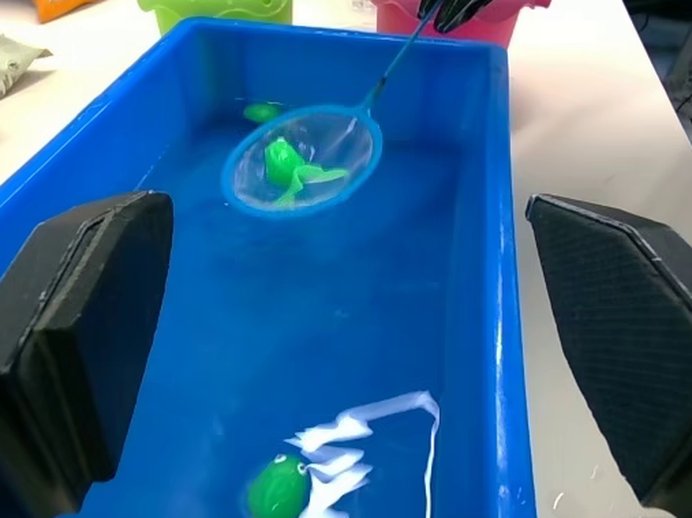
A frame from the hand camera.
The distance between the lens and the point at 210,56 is 32.1 cm.
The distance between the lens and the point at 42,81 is 41.5 cm.
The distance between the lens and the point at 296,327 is 22.5 cm.
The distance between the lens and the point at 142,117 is 27.1 cm.
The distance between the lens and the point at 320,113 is 27.5 cm.
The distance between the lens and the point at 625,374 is 7.3 cm.
